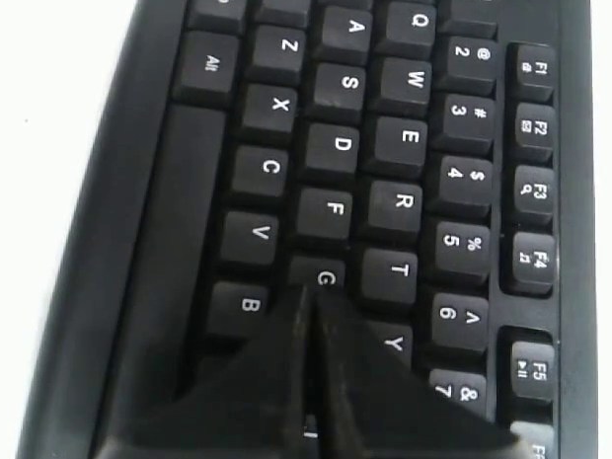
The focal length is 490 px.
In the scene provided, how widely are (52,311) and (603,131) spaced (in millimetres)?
176

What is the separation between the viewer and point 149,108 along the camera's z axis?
5.41 inches

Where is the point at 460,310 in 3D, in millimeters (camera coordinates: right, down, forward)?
(39, 21, 126)

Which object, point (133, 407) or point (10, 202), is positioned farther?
point (10, 202)

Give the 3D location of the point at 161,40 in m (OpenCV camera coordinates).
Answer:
(-0.042, -0.055, 0.142)

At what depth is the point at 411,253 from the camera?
0.422 feet

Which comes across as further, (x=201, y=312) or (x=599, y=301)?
(x=599, y=301)

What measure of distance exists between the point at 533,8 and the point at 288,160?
0.090 meters

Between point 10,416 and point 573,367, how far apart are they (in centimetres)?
14.8

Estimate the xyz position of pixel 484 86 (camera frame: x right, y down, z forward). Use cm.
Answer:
(5.1, -4.1, 14.0)

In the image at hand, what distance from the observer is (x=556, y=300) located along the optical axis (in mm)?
131

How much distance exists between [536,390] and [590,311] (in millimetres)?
27

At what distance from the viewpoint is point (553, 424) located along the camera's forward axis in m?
0.123

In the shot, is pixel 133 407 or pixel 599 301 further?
pixel 599 301

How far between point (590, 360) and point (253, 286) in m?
0.089

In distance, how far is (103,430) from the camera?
4.69 inches

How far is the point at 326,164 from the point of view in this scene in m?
0.132

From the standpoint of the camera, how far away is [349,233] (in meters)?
0.131

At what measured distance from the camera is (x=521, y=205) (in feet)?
0.432

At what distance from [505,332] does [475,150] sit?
5.0 cm

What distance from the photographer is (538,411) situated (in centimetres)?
12.3
